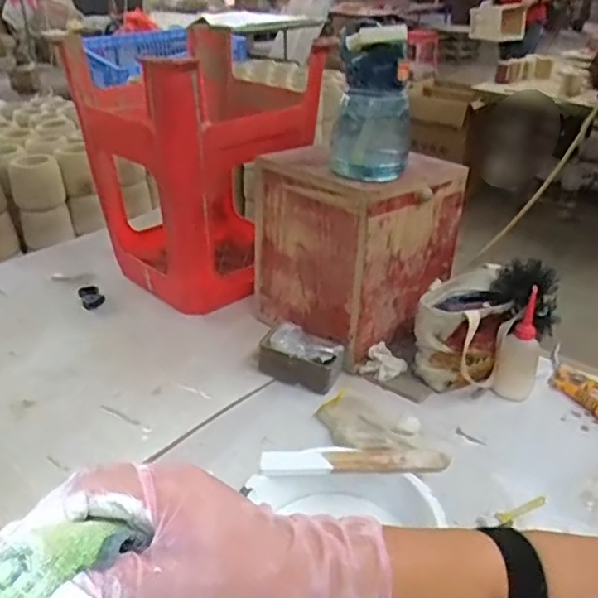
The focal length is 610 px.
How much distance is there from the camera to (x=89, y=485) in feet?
0.827

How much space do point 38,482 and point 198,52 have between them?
90.7cm

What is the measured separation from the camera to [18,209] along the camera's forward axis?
1.760m

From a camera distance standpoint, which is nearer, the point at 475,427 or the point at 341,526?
the point at 341,526

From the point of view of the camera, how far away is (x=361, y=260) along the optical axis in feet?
2.996

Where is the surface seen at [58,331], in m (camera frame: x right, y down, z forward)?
(-0.436, 0.059, 1.112)

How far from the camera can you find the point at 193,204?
3.407ft

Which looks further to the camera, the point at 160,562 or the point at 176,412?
the point at 176,412

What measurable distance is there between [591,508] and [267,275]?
0.604m

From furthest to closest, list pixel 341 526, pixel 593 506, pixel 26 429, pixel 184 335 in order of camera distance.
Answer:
pixel 184 335 → pixel 26 429 → pixel 593 506 → pixel 341 526

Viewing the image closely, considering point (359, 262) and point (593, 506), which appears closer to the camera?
point (593, 506)

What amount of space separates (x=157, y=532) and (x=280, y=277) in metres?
0.809

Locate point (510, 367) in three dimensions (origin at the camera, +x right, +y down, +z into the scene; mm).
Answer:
(331, 107, 958)

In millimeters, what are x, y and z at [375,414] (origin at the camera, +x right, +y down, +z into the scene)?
(108, 162, 861)

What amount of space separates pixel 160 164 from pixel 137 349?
0.319 metres

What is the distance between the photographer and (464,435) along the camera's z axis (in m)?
0.877

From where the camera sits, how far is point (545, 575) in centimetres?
31.1

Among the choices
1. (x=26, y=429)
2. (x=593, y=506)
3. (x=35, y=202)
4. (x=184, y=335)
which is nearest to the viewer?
(x=593, y=506)

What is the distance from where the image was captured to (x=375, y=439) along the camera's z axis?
0.844 meters

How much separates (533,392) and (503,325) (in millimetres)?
112

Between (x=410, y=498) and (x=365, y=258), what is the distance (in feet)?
1.160

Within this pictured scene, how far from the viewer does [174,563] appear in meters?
0.244

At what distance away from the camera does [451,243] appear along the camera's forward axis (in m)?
1.044
